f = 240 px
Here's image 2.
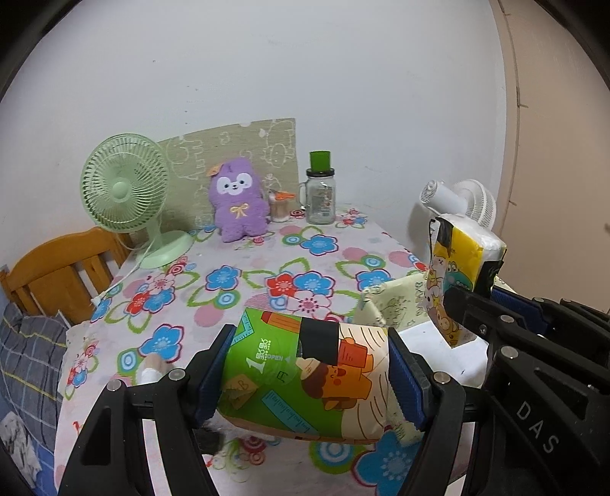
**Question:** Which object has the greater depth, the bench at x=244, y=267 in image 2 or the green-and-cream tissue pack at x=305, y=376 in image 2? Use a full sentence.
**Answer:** Of the pair the bench at x=244, y=267 in image 2 and the green-and-cream tissue pack at x=305, y=376 in image 2, the one farther out is the bench.

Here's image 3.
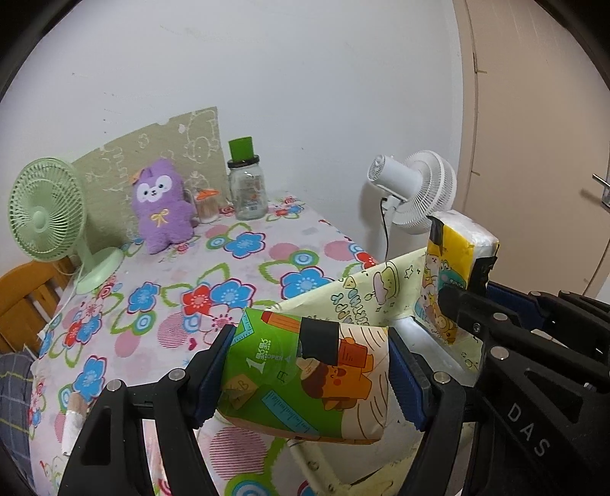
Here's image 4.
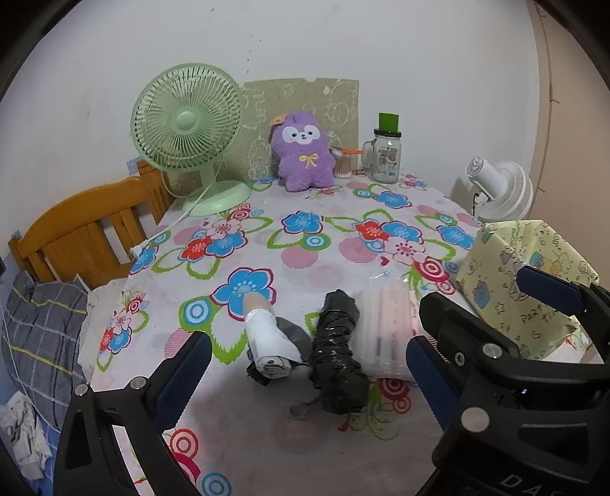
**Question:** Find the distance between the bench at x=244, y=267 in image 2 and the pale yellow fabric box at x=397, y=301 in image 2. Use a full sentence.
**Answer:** Taking depth into account, the bench at x=244, y=267 in image 2 and the pale yellow fabric box at x=397, y=301 in image 2 are 12.1 in apart.

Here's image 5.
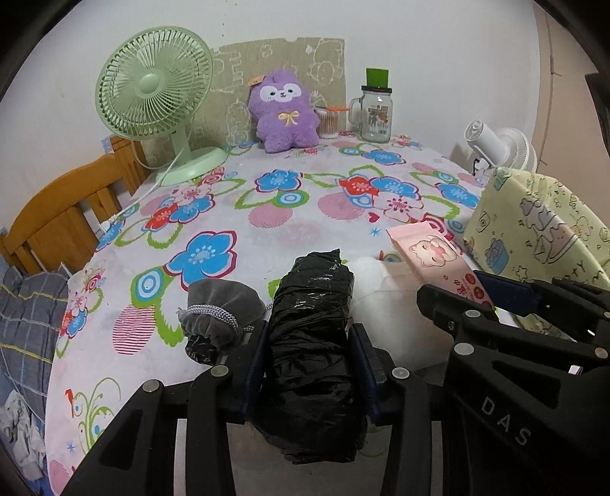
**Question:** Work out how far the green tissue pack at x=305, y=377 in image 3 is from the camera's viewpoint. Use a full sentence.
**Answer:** The estimated depth of the green tissue pack at x=305, y=377 in image 3 from the camera is 3.4 in.

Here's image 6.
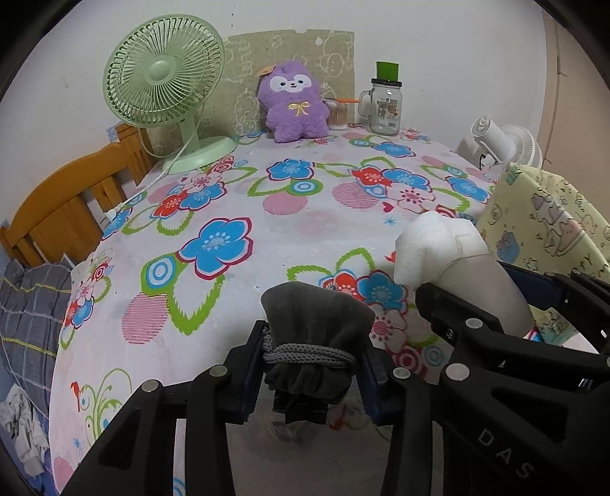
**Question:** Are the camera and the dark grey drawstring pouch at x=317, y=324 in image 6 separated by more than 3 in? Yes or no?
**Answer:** Yes

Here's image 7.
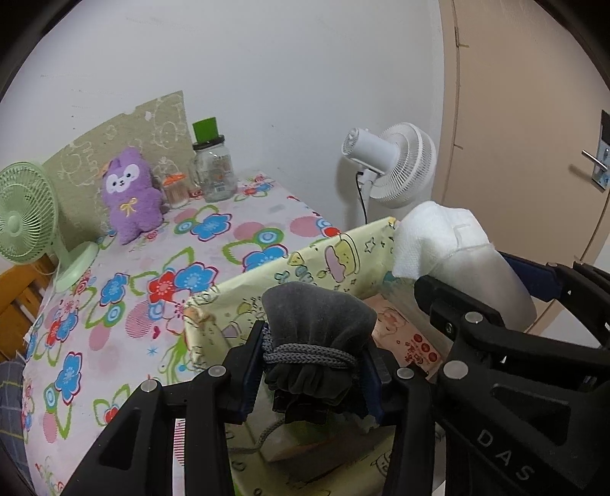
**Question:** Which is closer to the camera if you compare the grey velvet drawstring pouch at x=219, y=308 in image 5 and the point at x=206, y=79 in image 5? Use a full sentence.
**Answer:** Of the grey velvet drawstring pouch at x=219, y=308 in image 5 and the point at x=206, y=79 in image 5, the shallower in depth is the grey velvet drawstring pouch at x=219, y=308 in image 5.

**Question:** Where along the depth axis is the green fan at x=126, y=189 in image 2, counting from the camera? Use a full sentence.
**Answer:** Looking through the camera, the green fan at x=126, y=189 in image 2 is about 13.1 in away.

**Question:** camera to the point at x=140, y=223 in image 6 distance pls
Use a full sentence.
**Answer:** The distance from the camera to the point at x=140, y=223 in image 6 comes out to 10.7 in.

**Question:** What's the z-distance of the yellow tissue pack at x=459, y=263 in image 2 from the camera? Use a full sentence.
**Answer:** The range from the camera to the yellow tissue pack at x=459, y=263 in image 2 is 4.2 in.

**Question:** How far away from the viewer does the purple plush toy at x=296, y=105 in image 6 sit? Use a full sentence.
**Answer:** In camera coordinates, the purple plush toy at x=296, y=105 in image 6 has a depth of 15.6 in.

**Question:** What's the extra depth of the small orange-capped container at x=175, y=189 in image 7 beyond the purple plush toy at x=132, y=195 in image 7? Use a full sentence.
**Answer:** Taking the purple plush toy at x=132, y=195 in image 7 as the reference, the small orange-capped container at x=175, y=189 in image 7 is farther away by 3.3 in.

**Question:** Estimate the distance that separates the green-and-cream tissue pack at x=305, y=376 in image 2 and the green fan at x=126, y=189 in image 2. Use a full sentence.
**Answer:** The green fan at x=126, y=189 in image 2 lies at a distance from the green-and-cream tissue pack at x=305, y=376 in image 2 of about 18.4 in.

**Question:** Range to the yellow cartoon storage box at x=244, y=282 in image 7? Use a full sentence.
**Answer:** The yellow cartoon storage box at x=244, y=282 in image 7 appears at a camera distance of 6.3 in.

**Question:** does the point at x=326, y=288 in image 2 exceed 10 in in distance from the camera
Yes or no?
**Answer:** Yes

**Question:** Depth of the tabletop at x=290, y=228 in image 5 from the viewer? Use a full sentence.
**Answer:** The tabletop at x=290, y=228 in image 5 lies at roughly 9.9 in from the camera.

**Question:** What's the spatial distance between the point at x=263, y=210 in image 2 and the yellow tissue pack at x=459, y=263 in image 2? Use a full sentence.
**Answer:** As the crow flies, the point at x=263, y=210 in image 2 to the yellow tissue pack at x=459, y=263 in image 2 is 20.2 in.

